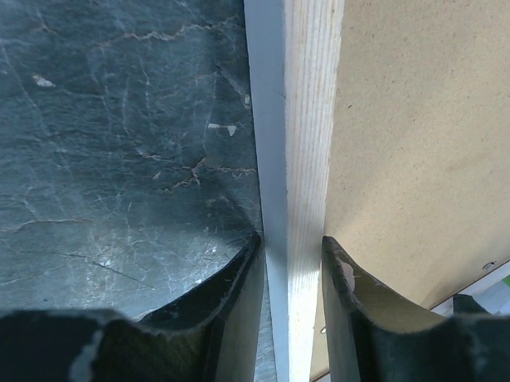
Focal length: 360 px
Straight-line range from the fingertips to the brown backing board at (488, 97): eleven centimetres.
